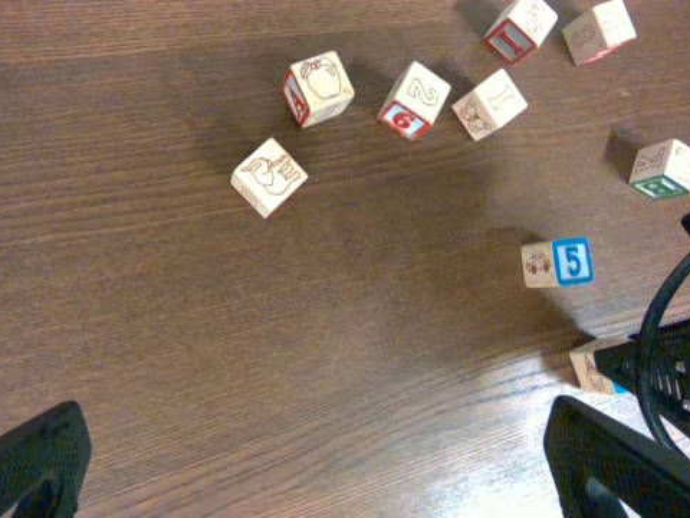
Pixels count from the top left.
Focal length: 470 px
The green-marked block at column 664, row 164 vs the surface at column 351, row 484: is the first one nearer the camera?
no
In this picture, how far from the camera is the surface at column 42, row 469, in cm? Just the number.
7.7
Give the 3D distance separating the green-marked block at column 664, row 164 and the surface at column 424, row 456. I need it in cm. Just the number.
27.3
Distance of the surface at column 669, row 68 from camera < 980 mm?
yes
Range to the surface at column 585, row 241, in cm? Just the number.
31.9
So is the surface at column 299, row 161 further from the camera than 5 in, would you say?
yes
